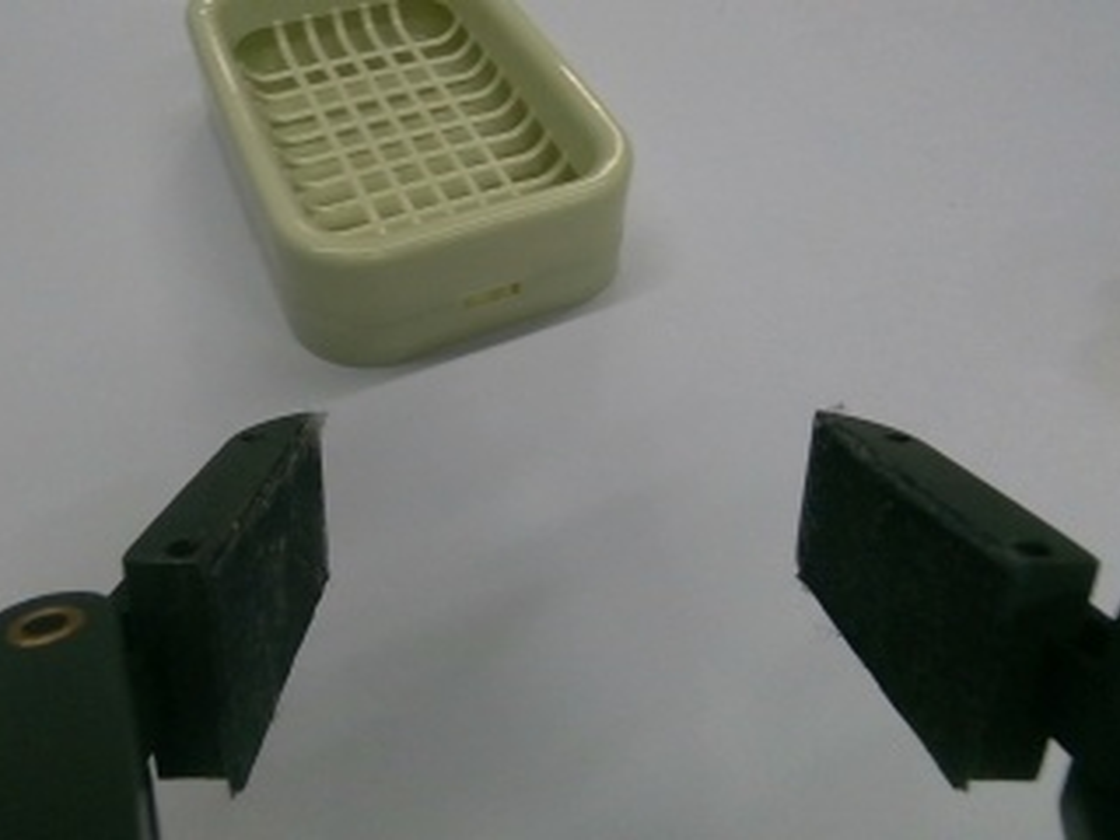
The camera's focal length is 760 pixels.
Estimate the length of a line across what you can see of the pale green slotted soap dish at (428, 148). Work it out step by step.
Physical size ≈ 8.3 cm
Opposite edges: (248, 197), (586, 91)
Size in the image = sqrt((586 - 248)^2 + (197 - 91)^2) = 354 px
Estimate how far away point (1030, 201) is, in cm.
21.5
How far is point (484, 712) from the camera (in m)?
0.13
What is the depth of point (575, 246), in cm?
17.1
